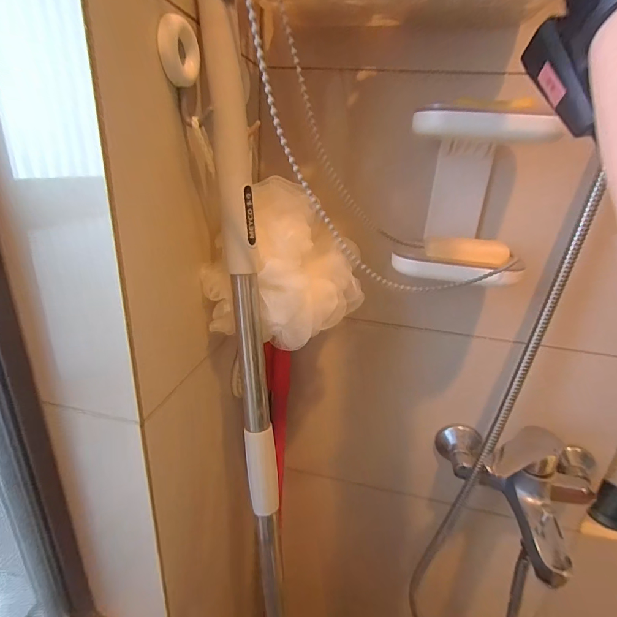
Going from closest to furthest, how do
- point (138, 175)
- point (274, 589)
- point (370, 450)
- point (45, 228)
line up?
point (138, 175), point (45, 228), point (274, 589), point (370, 450)

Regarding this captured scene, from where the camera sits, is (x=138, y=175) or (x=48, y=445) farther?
(x=48, y=445)

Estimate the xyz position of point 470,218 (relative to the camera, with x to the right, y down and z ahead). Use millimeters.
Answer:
(188, -104, 421)

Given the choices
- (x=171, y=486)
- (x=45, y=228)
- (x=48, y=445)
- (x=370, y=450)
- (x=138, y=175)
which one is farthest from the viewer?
(x=370, y=450)

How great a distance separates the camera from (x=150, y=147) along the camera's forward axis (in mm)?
259

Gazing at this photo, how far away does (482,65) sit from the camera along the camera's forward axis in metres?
0.37

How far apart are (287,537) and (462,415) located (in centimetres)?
50.5

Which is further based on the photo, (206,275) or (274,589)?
(274,589)

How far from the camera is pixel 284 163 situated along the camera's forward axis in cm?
47.0

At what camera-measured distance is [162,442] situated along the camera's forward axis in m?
0.33

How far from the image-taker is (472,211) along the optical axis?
16.48 inches

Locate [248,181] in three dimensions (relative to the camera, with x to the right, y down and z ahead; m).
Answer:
(-0.050, -0.107, 0.306)

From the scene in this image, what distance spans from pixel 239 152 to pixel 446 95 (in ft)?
0.83

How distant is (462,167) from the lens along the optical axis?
0.40m

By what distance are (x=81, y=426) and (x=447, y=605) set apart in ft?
2.27

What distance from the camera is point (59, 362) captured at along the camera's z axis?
31.4 centimetres

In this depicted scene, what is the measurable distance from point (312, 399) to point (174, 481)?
255 mm

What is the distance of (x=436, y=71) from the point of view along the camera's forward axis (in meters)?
0.39

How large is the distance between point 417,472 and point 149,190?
558mm

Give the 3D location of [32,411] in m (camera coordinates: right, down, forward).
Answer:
(-0.228, 0.085, 0.303)

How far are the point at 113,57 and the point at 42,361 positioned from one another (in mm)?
235

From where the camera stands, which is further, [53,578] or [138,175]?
[53,578]

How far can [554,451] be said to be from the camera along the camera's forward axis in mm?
428
